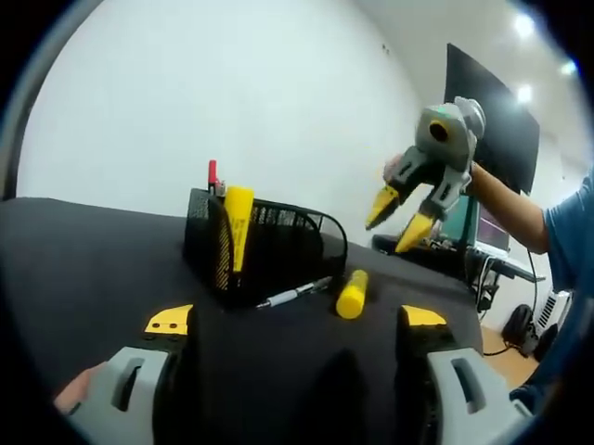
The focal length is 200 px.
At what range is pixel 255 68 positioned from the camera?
51.1 cm

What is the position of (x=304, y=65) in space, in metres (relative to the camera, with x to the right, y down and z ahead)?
(0.014, -0.679, 0.638)

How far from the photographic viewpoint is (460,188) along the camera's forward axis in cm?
16.3

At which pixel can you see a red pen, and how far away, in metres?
(212, 175), 0.190 metres

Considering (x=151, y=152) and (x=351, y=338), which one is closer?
(x=351, y=338)

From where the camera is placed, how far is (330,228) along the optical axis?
0.98 meters

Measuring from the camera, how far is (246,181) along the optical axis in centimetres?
62.3

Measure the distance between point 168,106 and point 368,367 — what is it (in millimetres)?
657

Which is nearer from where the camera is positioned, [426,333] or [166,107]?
[426,333]

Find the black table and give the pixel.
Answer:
[83, 269]

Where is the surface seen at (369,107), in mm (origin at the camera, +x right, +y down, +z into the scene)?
(416, -714, 993)

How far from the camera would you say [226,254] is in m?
0.18

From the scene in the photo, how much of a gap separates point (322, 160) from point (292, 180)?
0.19 meters

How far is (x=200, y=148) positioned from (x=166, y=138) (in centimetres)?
11.3

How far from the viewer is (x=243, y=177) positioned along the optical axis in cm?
61.2

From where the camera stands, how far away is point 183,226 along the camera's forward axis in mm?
398

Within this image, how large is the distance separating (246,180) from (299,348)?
1.888 feet

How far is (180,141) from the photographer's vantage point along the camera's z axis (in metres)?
0.44
